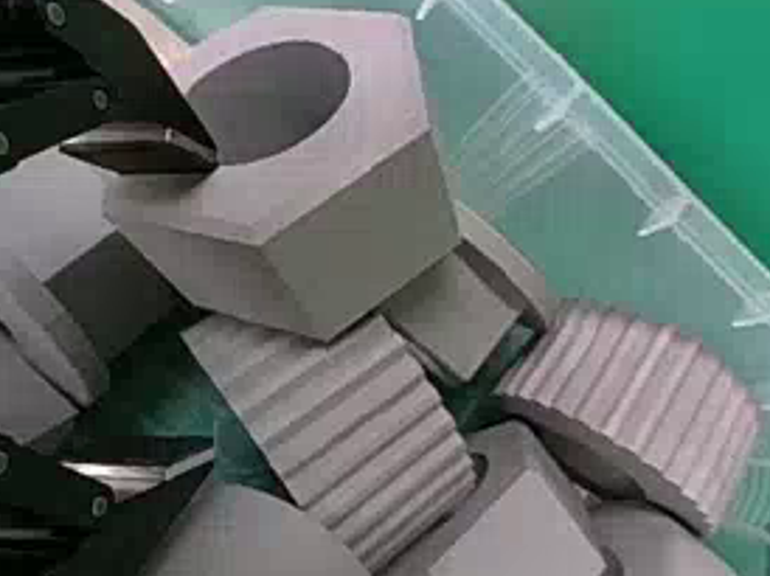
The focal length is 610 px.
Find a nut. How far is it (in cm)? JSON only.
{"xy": [361, 231], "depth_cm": 15.7}
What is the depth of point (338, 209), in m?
0.148
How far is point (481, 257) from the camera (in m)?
0.206
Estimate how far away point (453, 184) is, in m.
0.244
